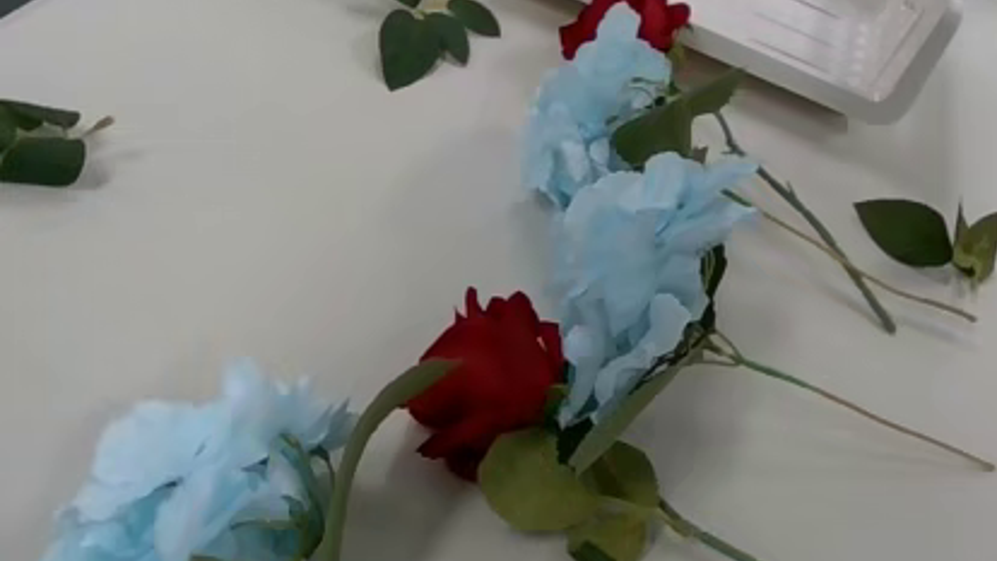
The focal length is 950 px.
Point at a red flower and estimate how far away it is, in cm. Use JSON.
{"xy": [506, 367], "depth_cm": 41.6}
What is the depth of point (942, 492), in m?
0.514
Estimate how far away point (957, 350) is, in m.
0.601
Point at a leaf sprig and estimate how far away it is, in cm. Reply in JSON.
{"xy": [420, 34], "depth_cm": 66.1}
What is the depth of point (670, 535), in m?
0.447
